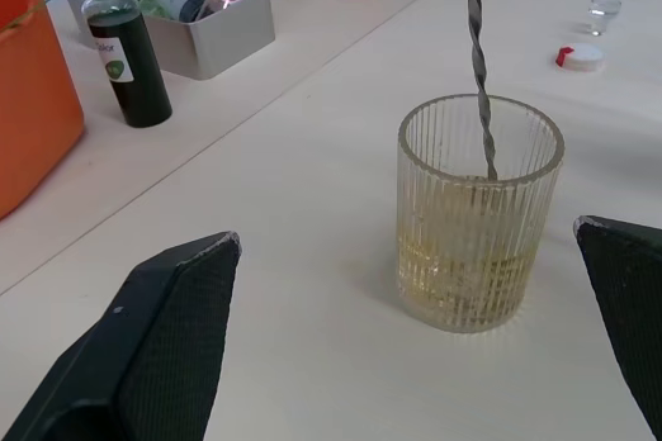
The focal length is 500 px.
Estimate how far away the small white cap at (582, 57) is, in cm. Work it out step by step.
True size ≈ 3.8 cm
Edge pixels: (559, 54), (603, 60)
Size in the image = √((603 - 559)² + (60 - 54)²) = 44 px
Depth = focal length · true size / size in the image = 500 · 3.8 / 44 = 43.2 cm
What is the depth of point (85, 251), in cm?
29.9
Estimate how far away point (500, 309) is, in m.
0.239
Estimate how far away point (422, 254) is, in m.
0.221
